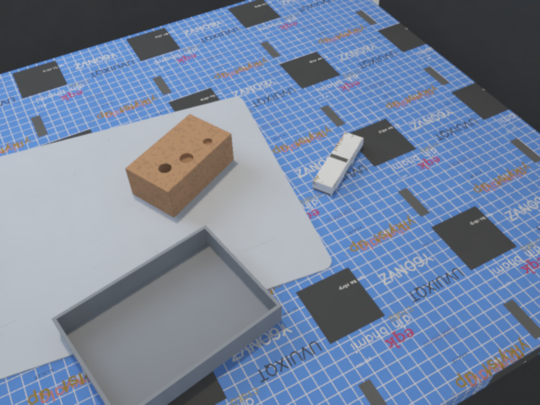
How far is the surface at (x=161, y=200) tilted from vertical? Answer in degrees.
0

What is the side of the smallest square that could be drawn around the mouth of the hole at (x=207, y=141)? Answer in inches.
0.4

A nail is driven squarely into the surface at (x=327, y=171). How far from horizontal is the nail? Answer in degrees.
90

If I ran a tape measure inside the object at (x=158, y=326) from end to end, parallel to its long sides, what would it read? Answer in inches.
6.3

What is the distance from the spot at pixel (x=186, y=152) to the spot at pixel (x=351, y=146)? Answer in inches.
7.5

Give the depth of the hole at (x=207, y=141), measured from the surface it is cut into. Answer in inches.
0.2

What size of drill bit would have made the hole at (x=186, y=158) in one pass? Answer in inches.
0.6

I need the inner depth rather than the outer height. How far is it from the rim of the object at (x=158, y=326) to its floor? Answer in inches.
0.9

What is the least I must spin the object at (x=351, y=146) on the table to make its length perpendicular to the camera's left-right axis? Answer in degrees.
29

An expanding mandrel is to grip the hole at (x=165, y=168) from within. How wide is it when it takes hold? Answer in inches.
0.6

